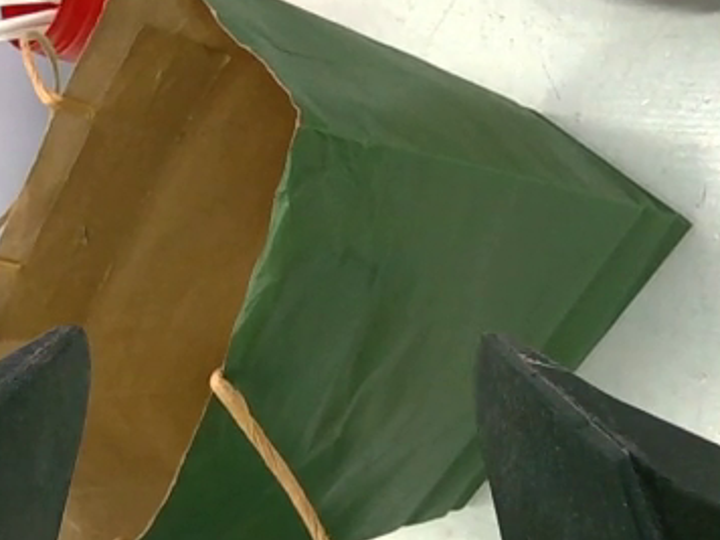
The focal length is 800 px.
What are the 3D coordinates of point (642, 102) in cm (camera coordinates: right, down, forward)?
(14.4, -8.6, 41.8)

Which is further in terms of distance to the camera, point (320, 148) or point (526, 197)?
point (526, 197)

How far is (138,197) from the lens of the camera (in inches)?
12.99

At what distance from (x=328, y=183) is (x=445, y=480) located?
0.804 feet

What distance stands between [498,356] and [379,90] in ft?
0.476

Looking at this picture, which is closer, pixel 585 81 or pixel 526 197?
pixel 526 197

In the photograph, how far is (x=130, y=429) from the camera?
14.78 inches

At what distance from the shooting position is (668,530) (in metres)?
0.077

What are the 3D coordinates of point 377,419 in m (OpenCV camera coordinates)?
(0.006, 0.054, 0.294)

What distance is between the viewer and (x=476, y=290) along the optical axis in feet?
0.963

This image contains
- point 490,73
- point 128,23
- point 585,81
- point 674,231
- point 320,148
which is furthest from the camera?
point 490,73

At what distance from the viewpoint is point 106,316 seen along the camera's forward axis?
0.360 m

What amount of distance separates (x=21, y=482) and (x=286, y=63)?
149 millimetres

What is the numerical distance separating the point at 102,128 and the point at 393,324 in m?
0.134

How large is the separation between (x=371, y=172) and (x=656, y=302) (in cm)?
24.0

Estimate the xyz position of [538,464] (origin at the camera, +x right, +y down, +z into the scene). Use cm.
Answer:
(2.5, 2.7, 11.4)

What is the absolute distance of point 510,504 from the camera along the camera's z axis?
128 mm

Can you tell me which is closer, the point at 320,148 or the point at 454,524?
the point at 320,148

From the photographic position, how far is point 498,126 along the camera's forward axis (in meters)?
0.306

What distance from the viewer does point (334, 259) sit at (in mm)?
225

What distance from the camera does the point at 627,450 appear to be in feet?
0.296

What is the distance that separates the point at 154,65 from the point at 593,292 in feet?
0.723

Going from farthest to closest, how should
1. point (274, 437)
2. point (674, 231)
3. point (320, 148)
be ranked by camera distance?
point (674, 231)
point (274, 437)
point (320, 148)
